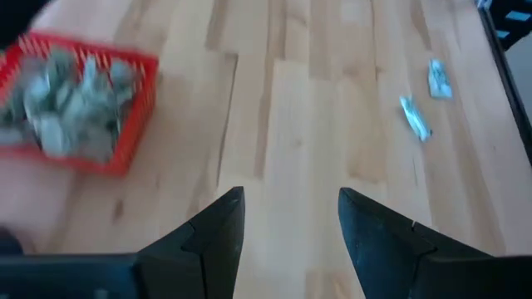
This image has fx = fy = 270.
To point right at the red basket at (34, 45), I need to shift 22.6 centimetres to the left and 6.4 centimetres up.
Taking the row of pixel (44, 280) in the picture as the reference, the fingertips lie above it.
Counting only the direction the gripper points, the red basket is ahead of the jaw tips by 16.7 centimetres.
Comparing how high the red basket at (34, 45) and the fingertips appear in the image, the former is higher.
